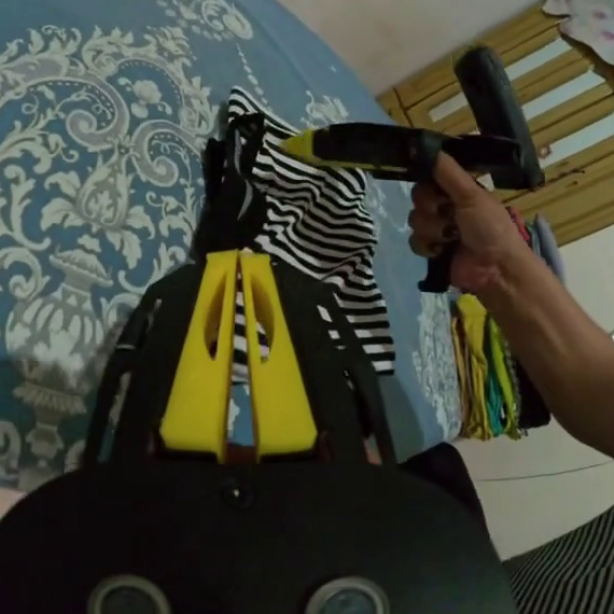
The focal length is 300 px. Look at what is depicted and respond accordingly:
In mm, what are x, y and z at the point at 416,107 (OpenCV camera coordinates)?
(1018, -1626, 2185)

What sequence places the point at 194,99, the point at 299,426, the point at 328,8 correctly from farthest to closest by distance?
1. the point at 328,8
2. the point at 194,99
3. the point at 299,426

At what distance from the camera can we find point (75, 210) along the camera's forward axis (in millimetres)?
165

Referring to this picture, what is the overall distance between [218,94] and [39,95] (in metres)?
0.225

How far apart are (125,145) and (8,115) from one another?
0.107 m

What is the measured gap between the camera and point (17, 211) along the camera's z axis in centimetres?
13.0

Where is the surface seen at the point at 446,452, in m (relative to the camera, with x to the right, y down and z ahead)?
(0.324, 0.328, 0.625)

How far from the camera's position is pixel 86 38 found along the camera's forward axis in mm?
172

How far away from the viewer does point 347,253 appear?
382 mm

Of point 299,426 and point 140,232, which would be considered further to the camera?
point 140,232

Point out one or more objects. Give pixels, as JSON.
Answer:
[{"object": "shirt", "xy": [321, 226]}]

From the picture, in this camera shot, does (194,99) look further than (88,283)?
Yes

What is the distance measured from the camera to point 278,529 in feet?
0.155

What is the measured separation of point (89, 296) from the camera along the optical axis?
16.7 centimetres

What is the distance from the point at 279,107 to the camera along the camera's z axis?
1.351 ft

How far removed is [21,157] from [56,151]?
3.0 cm

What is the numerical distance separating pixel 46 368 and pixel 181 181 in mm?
197

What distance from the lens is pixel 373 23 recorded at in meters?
1.736
